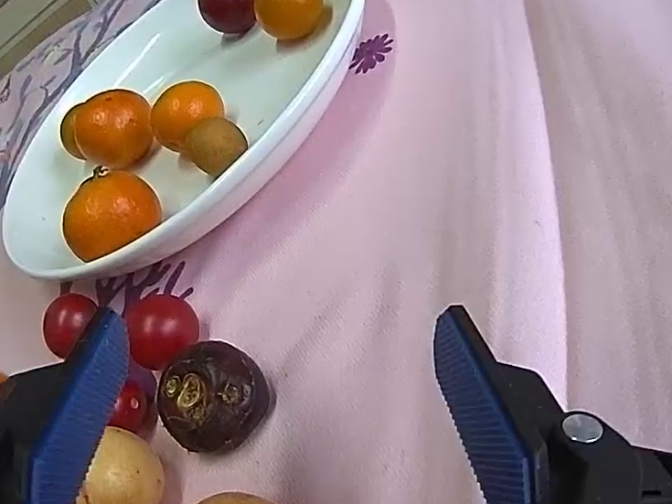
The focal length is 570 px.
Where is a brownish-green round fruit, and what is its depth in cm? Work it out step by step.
Location: (216, 140)
Endpoints: (194, 163), (234, 123)
Size in the image = √((234 − 194)² + (163 − 123)²) = 57 px
Actual size ≈ 2.6 cm
Depth = focal length × actual size / size in the image = 570 × 2.6 / 57 = 26.0 cm
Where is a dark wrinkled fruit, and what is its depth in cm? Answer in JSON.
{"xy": [216, 396], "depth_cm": 16.8}
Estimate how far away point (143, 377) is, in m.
0.21
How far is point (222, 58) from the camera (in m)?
0.35
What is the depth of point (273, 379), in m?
0.18
